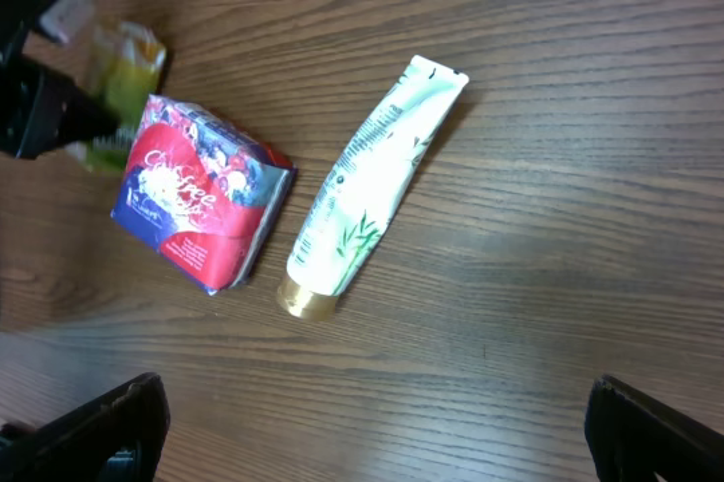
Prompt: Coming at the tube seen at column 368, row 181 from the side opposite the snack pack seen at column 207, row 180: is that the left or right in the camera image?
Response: Right.

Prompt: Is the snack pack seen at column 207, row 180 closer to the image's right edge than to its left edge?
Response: No.

